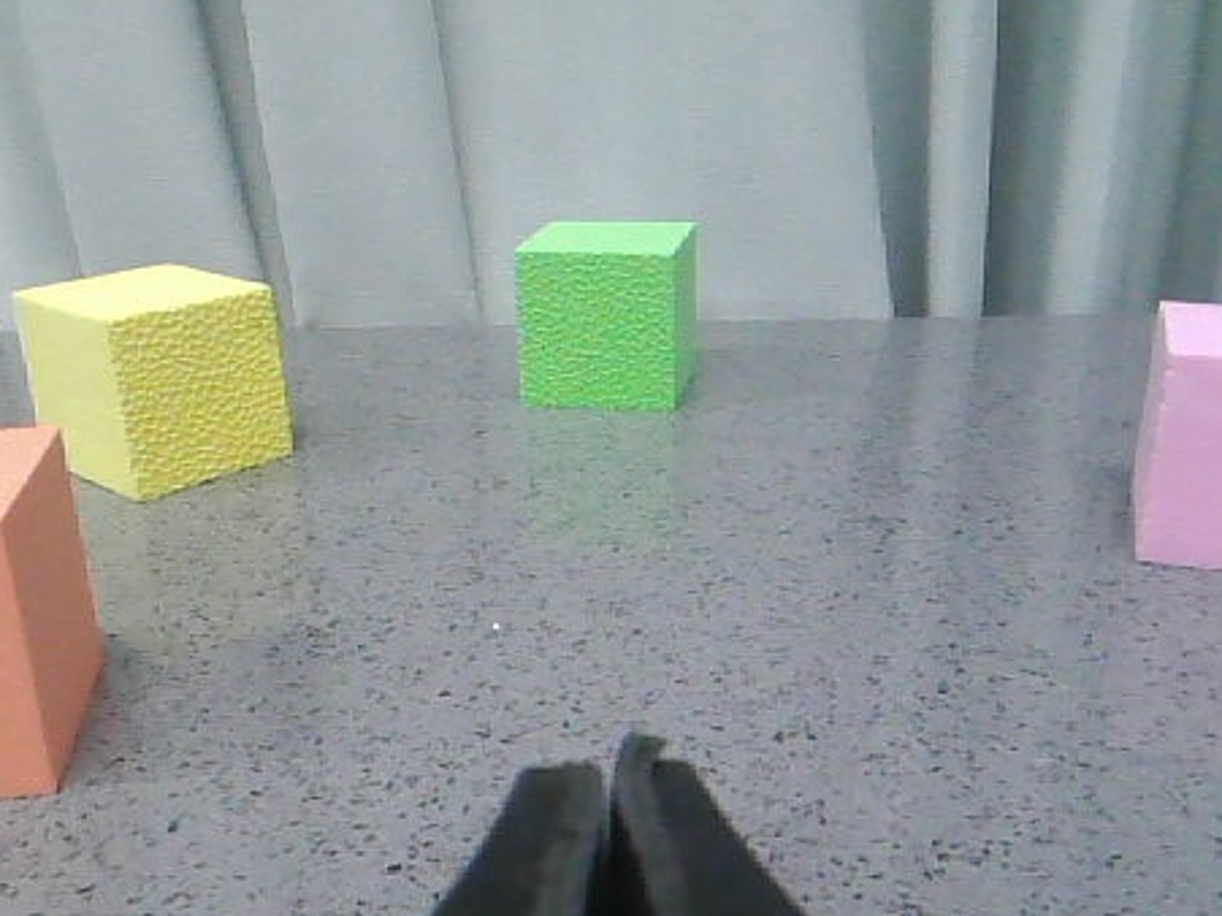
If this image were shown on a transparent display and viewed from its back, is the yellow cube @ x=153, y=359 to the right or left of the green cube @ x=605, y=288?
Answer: right
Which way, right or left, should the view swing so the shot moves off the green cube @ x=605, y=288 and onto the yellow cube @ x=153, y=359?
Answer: left
